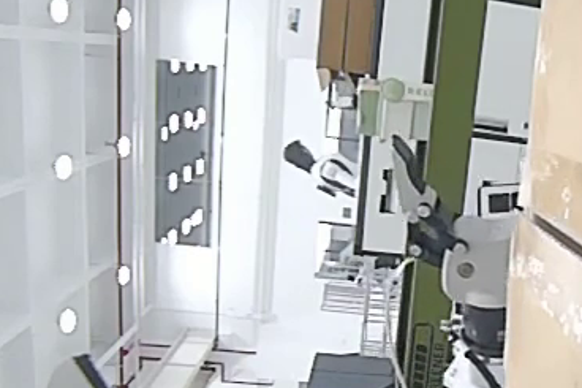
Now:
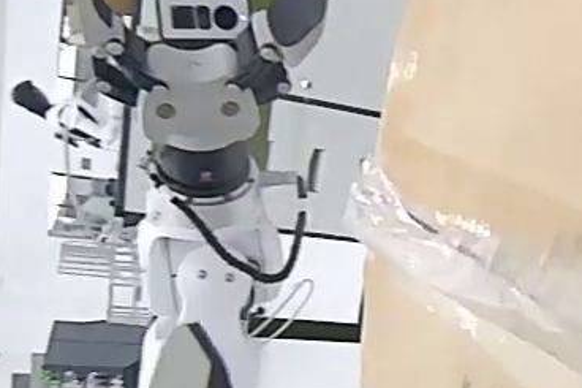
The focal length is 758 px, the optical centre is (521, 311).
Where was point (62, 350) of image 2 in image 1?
[321, 379]
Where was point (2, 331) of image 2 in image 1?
[275, 361]
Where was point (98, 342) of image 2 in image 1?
[351, 373]
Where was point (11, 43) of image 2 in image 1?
[288, 110]
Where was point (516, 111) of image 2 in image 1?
out of view
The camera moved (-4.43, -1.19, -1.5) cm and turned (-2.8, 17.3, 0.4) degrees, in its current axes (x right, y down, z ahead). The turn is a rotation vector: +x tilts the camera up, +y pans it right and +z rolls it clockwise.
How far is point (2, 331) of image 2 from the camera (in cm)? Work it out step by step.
Match in image 1: (275, 361)
Lens distortion: too large to triangulate
Estimated depth ≈ 556.7 cm
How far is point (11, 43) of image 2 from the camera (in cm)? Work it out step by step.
Match in image 1: (288, 110)
Lens distortion: too large to triangulate
Estimated depth ≈ 529.7 cm
